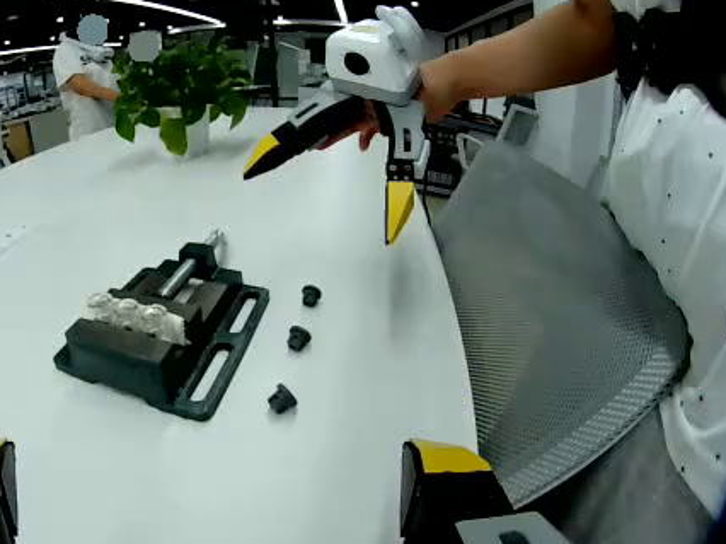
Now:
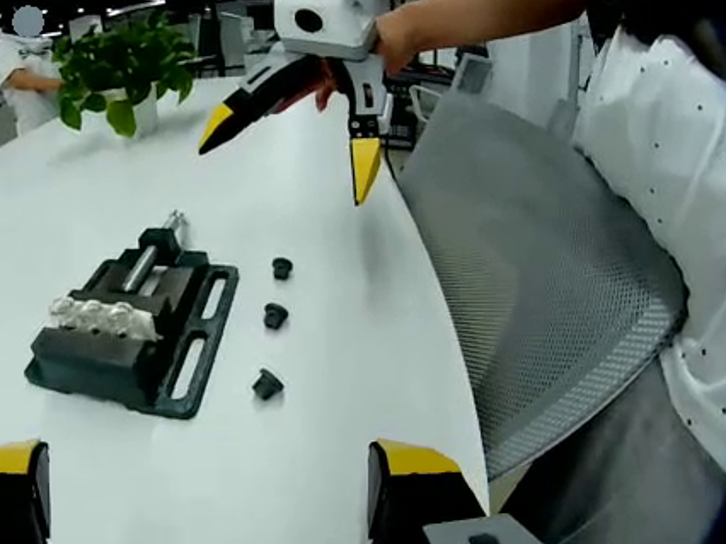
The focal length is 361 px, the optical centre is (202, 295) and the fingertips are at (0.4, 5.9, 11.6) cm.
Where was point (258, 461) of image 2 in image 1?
[265, 468]
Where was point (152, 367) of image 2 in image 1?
[176, 369]
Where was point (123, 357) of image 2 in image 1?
[152, 354]
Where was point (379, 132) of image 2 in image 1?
[414, 176]
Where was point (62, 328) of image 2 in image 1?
[97, 321]
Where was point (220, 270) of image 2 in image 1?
[252, 290]
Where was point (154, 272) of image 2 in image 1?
[190, 283]
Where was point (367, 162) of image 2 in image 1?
[400, 204]
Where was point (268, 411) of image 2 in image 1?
[281, 424]
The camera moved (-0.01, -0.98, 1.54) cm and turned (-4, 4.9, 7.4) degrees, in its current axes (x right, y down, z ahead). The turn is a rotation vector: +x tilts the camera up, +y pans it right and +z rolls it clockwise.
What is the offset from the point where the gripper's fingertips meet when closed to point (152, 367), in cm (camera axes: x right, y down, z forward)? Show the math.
Match in image 1: (176, 369)
Lens distortion: small
With the camera's turn undone = (176, 369) rotated by (4, -4.9, -7.4) degrees = (153, 348)
Disparity in y = 348 - 367 = -19 px
Pixels from centre = 348 - 295 = 53 px
Depth = (focal length · move down - pixels from centre · move ahead) / disparity = (361 · (-0.98) - 53 · 1.54) / (-19) = (-353.78 - 81.62) / (-19) = -435.4 / (-19) = 22.9 cm
Right of the camera = (x - centre x) · depth / focal length = (152 - 202) · 22.9 / 361 = -3.2 cm
Down from the camera = (y - centre y) · depth / focal length = (367 - 295) · 22.9 / 361 = 4.6 cm
Offset = (right, down, depth) - fingertips = (-3.2, 4.6, 22.9) - (0.4, 5.9, 11.6) = (-3.6, -1.3, 11.3) cm
Between the fingers? no
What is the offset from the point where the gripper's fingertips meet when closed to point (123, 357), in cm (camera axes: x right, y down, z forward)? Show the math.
Match in image 1: (152, 354)
Lens distortion: small
With the camera's turn undone = (152, 354) rotated by (4, -4.9, -7.4) degrees = (127, 337)
Disparity in y = 337 - 357 = -20 px
Pixels from centre = 337 - 295 = 42 px
Depth = (focal length · move down - pixels from centre · move ahead) / disparity = (361 · (-0.98) - 42 · 1.54) / (-20) = (-353.78 - 64.68) / (-20) = -418.46 / (-20) = 20.9 cm
Right of the camera ≈ -4.7 cm
Down from the camera ≈ 3.7 cm
Offset = (right, down, depth) - fingertips = (-4.7, 3.7, 20.9) - (0.4, 5.9, 11.6) = (-5.1, -2.2, 9.3) cm
Between the fingers? no
